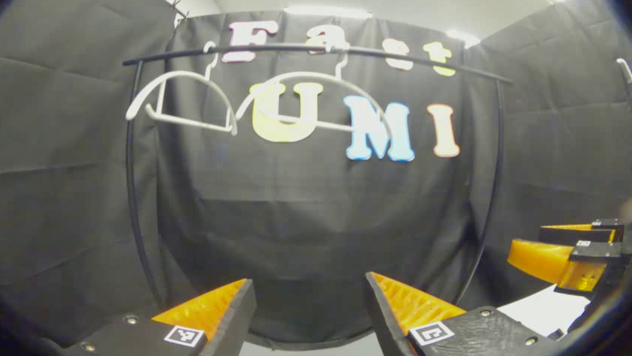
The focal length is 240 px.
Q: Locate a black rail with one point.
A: column 308, row 48
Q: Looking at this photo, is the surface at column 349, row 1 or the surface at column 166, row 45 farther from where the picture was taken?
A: The surface at column 349, row 1
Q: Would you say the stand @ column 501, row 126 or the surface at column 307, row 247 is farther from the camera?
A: The surface at column 307, row 247
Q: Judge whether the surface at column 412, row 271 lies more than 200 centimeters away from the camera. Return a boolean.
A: False
